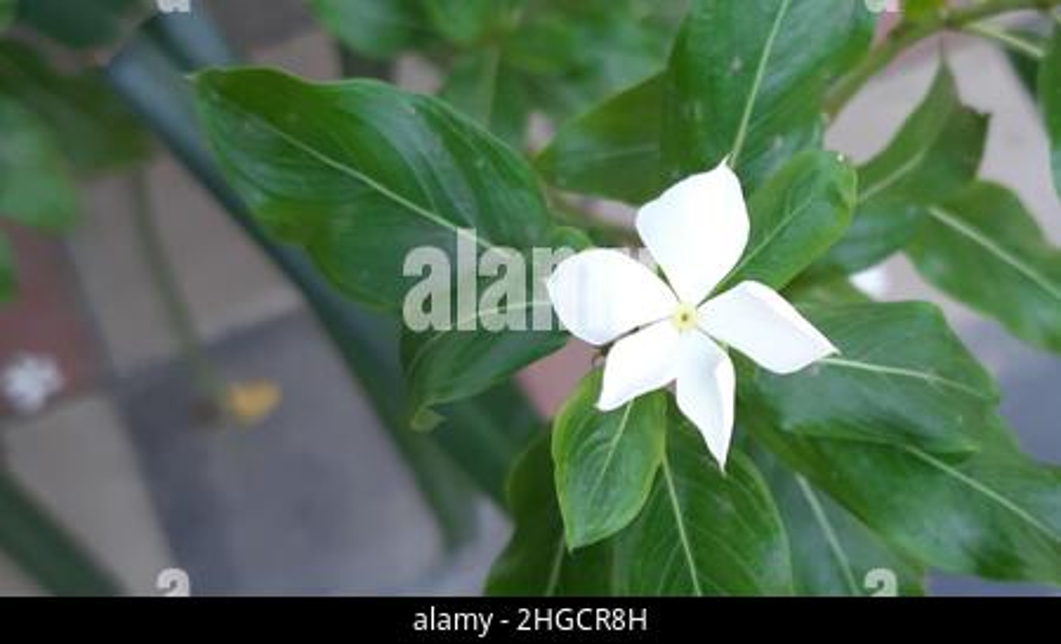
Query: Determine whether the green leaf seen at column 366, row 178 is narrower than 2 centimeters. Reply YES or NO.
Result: NO.
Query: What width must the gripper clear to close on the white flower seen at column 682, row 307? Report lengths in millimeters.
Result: 36 millimeters.
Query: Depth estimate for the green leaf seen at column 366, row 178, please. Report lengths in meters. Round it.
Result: 0.37 meters.
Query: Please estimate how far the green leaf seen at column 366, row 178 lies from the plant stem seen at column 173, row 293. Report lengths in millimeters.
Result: 318 millimeters.
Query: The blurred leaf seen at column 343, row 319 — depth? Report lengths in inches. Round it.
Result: 18 inches.
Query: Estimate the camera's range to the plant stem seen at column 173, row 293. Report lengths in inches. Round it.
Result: 27 inches.
